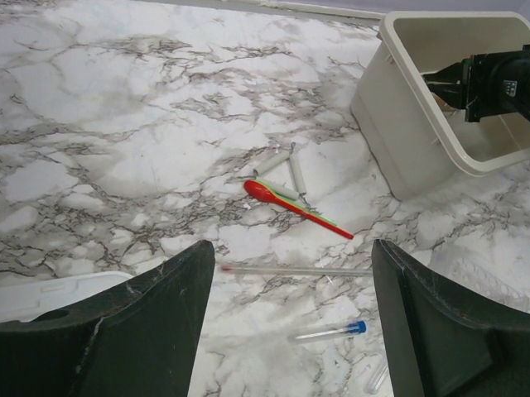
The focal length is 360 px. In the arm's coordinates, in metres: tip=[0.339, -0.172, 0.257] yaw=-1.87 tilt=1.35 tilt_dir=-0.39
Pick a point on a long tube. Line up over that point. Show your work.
Long tube: pixel (234, 269)
Spot straight below the gripper: (216, 325)
Gap right in the image: about 0.012 m
Gap up in the image: about 0.055 m
Image right, in the arm's axes = (cos(yaw), sin(yaw)) = (cos(-1.87), sin(-1.87)) = (-0.295, -0.956)
Image up, in the arm's axes = (-sin(yaw), cos(yaw)) = (0.956, -0.295)
Move = gap right * image right + gap up * image up = 0.012 * (-0.295, -0.956) + 0.055 * (0.956, -0.295) = (0.049, -0.028) m
Target = tip + move = (0.339, -0.172) + (0.049, -0.028) = (0.388, -0.200) m
Distance to move = sqrt(0.049^2 + (-0.028)^2) = 0.056 m
Lined up before the move (within 0.02 m)? 0.056 >= 0.02, so no
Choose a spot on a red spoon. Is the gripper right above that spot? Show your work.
Red spoon: pixel (258, 190)
Spot straight below the gripper: (216, 325)
Gap right in the image: about 0.030 m
Gap up in the image: about 0.147 m
Image right, in the arm's axes = (cos(yaw), sin(yaw)) = (cos(-1.87), sin(-1.87)) = (-0.295, -0.956)
Image up, in the arm's axes = (-sin(yaw), cos(yaw)) = (0.956, -0.295)
Move = gap right * image right + gap up * image up = 0.030 * (-0.295, -0.956) + 0.147 * (0.956, -0.295) = (0.132, -0.072) m
Target = tip + move = (0.339, -0.172) + (0.132, -0.072) = (0.471, -0.244) m
Distance to move = sqrt(0.132^2 + (-0.072)^2) = 0.150 m
Lined up (within 0.02 m)? 0.150 >= 0.02, so no
